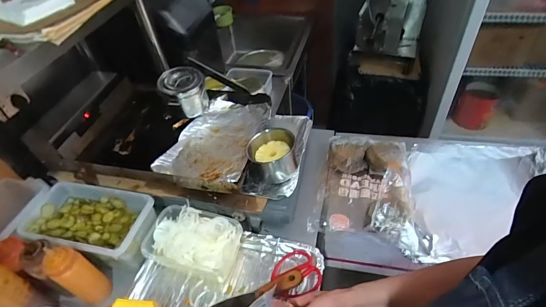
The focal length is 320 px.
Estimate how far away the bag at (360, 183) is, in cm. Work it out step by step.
Opposite edges: (312, 211), (412, 211)
Real size ≈ 25.2 cm
Size in the image = 412 - 312 = 100 px
Depth = focal length * real size / size in the image = 320 * 25.2 / 100 = 80.6 cm
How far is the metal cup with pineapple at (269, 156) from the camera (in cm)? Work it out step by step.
Opposite edges: (273, 127), (273, 184)
Real size ≈ 14.0 cm
Size in the image = 184 - 127 = 57 px
Depth = focal length * real size / size in the image = 320 * 14.0 / 57 = 78.6 cm
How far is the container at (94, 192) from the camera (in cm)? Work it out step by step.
Opposite edges: (17, 226), (140, 255)
Real size ≈ 29.9 cm
Size in the image = sqrt((140 - 17)^2 + (255 - 226)^2) = 126 px
Depth = focal length * real size / size in the image = 320 * 29.9 / 126 = 75.9 cm
